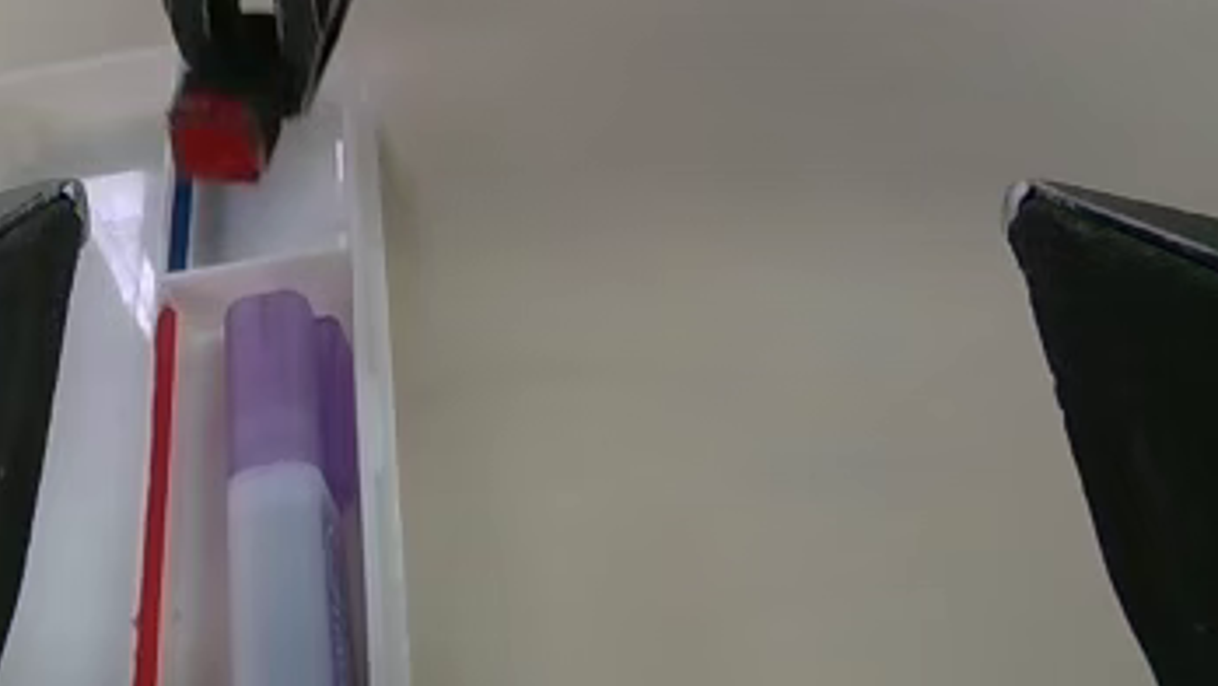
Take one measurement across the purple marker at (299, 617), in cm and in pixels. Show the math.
Real size: about 1.8 cm
Edge pixels: (231, 620), (346, 616)
Size in the image = sqrt((346 - 231)^2 + (620 - 616)^2) = 115 px
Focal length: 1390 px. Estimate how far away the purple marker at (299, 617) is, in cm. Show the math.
Distance from the camera = focal length * real size / size in the image = 1390 * 1.8 / 115 = 21.8 cm
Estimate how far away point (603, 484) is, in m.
0.23
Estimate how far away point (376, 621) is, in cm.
21.2
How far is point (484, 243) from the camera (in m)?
0.26
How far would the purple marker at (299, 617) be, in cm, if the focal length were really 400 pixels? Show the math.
Distance from the camera = focal length * real size / size in the image = 400 * 1.8 / 115 = 6.3 cm
